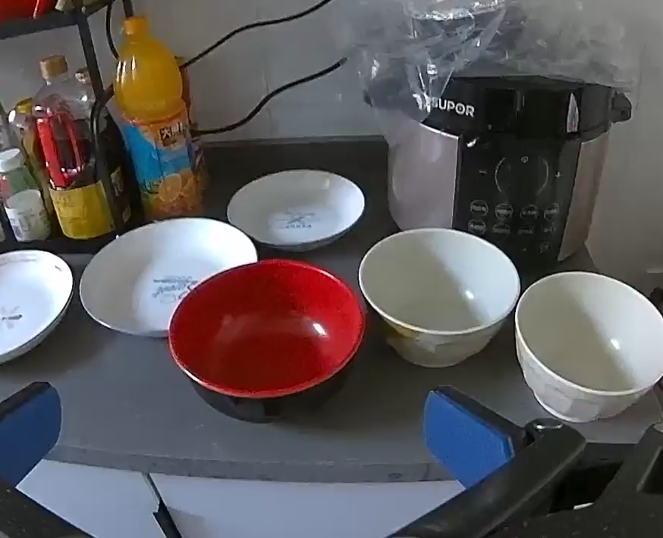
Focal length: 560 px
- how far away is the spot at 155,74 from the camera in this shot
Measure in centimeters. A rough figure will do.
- 63cm
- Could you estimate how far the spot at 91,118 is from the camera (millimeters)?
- 622mm
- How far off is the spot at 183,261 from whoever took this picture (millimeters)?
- 704mm
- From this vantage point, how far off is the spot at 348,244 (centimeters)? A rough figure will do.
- 73cm
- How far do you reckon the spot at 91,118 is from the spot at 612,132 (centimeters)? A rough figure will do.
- 82cm
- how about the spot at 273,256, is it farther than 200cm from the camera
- No
